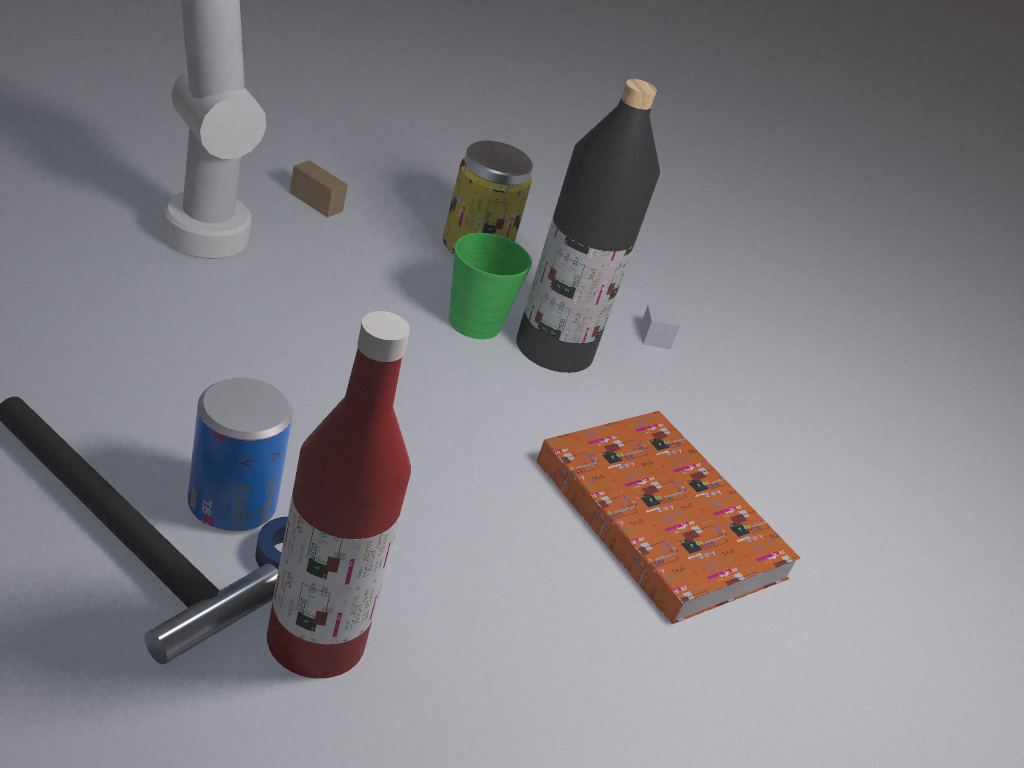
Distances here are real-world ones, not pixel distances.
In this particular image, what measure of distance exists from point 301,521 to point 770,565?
460mm

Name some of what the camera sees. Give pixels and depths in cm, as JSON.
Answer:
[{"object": "cup", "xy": [484, 291], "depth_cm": 123.0}, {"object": "book", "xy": [666, 514], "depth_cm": 108.4}]

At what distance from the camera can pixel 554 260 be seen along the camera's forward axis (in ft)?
3.945

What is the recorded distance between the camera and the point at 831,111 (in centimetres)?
207.4

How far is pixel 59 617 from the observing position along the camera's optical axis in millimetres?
873

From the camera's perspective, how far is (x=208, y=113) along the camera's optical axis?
1165 mm

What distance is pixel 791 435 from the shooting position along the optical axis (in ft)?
4.201

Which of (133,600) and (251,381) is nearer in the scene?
(133,600)

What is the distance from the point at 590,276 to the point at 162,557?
50.8 centimetres

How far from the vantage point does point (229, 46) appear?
3.758ft

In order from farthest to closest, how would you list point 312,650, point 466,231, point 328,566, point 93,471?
point 466,231 → point 93,471 → point 312,650 → point 328,566

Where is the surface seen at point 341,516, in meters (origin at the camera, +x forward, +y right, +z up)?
(0.785, -0.112, -0.087)

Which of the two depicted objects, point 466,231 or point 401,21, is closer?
point 466,231

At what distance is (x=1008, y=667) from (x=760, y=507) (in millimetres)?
263

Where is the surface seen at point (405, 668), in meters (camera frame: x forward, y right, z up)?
(0.914, -0.082, -0.218)

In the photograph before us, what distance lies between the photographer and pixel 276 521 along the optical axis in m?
0.974

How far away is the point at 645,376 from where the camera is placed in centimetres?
130.0

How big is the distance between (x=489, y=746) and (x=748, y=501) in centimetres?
41.7
